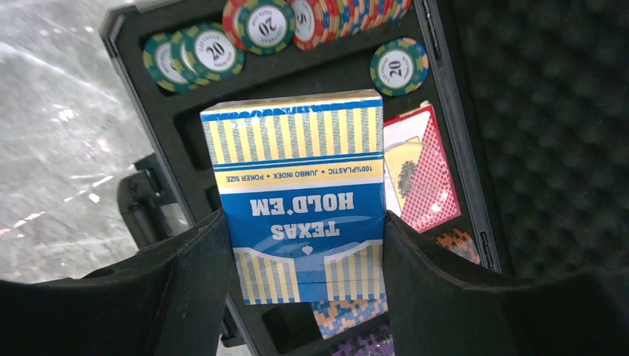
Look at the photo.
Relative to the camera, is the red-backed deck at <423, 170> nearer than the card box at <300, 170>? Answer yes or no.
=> no
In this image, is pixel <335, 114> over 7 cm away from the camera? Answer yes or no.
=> yes
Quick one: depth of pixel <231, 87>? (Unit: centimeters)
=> I'd estimate 21.1 cm.
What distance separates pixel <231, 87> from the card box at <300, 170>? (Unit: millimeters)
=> Estimated: 118 mm.
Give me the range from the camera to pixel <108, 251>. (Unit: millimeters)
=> Looks like 262 mm.
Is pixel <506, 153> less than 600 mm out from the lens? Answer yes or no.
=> yes
